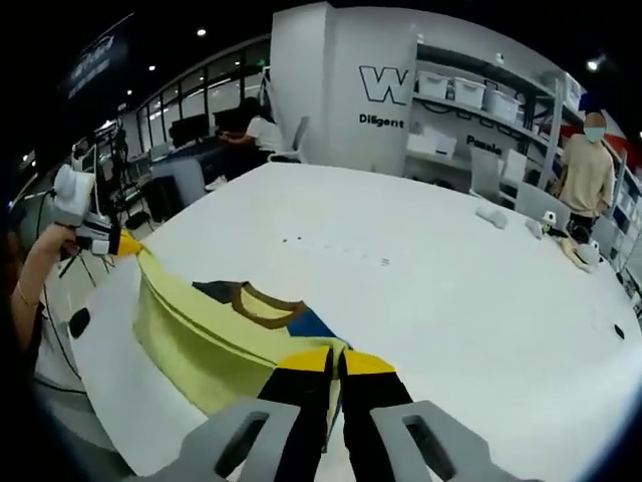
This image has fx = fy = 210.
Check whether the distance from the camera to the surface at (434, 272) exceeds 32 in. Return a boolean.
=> false
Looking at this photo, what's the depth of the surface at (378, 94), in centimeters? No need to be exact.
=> Looks like 189 cm.
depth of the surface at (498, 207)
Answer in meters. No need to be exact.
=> The depth is 0.72 m.
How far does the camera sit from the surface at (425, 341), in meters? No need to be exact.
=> That's 0.28 m.
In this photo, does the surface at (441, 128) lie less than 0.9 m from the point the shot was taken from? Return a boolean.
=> false
